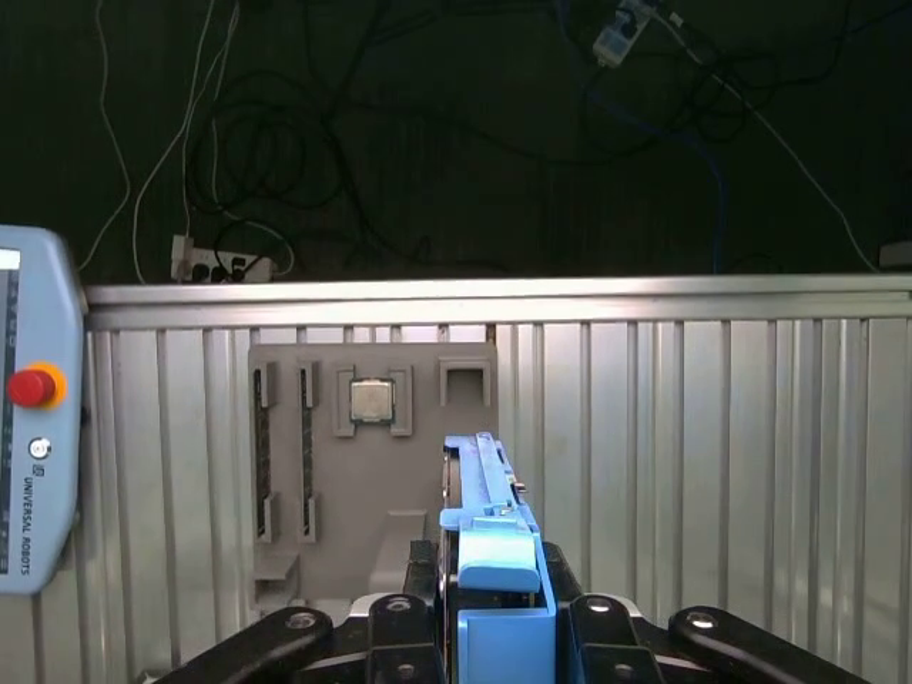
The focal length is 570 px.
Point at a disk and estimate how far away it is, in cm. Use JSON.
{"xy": [483, 490], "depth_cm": 17.2}
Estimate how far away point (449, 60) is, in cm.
128.3
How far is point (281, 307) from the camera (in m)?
0.475
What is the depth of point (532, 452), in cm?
48.1
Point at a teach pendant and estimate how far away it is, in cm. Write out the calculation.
Location: (29, 441)
Endpoints: (42, 230), (42, 587)
Size in the image = 587 - 230 = 357 px
True size ≈ 28.7 cm
Distance from the camera = focal length · true size / size in the image = 570 · 28.7 / 357 = 45.8 cm
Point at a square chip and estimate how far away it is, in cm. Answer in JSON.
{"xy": [372, 402], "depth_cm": 45.8}
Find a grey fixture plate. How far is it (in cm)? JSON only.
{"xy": [292, 472], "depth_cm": 47.1}
